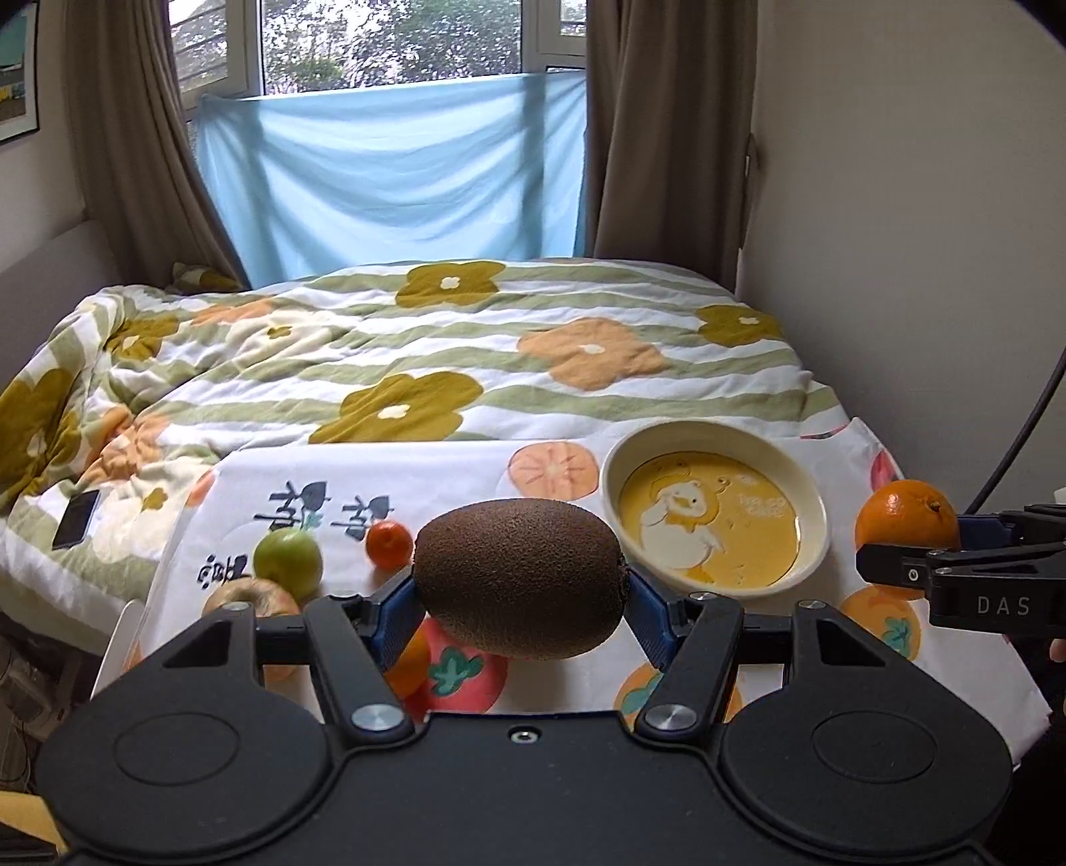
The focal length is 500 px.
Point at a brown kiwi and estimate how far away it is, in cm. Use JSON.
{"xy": [524, 578], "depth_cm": 12.3}
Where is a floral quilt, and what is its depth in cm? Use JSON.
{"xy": [146, 386], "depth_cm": 86.6}
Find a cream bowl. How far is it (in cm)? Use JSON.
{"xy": [667, 437], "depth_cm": 44.9}
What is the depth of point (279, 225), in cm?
140.9
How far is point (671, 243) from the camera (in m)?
1.457
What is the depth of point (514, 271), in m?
1.233
